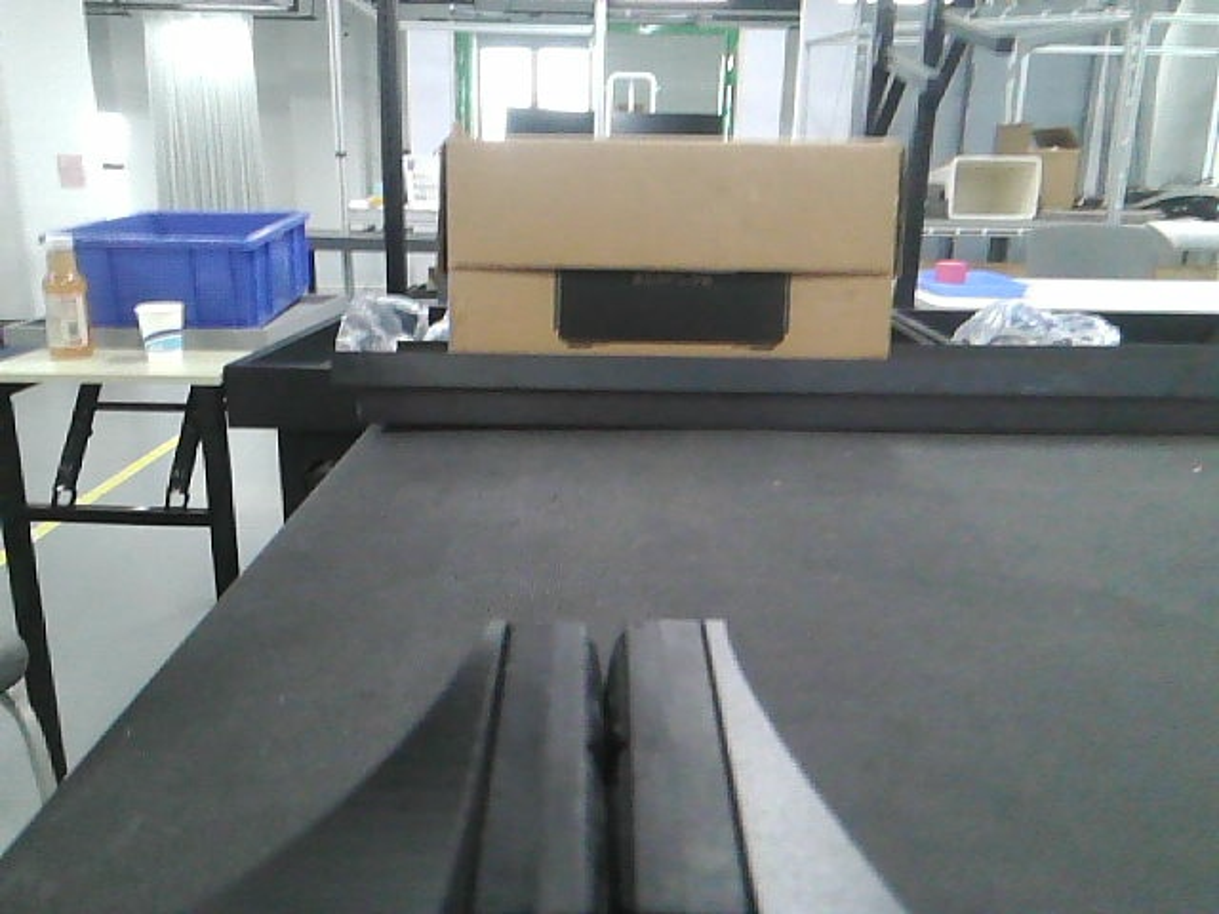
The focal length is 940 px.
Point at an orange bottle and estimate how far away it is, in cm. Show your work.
Location: (67, 298)
Endpoints: (59, 235), (70, 356)
Size in the image = √((70 - 59)² + (356 - 235)²) = 121 px
Actual size ≈ 18.5 cm
Depth = focal length · actual size / size in the image = 940 · 18.5 / 121 = 143.7 cm
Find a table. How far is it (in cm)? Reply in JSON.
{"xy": [77, 368], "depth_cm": 132.3}
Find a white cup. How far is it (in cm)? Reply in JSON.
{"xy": [162, 330], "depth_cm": 133.6}
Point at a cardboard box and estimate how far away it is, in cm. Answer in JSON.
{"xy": [671, 246], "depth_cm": 92.3}
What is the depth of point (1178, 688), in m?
0.498
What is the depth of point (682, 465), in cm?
85.2
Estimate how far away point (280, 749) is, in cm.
45.1
